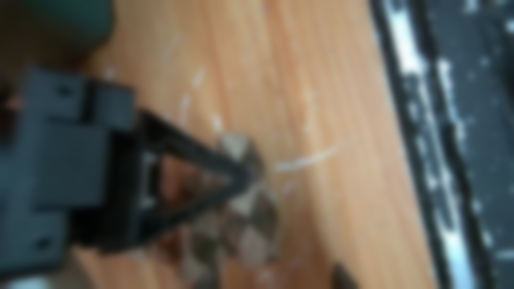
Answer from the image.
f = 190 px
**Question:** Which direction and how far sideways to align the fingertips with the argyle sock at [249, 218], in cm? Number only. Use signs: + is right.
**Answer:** -1.6

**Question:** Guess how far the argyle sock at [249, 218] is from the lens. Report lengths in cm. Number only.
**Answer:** 14.3

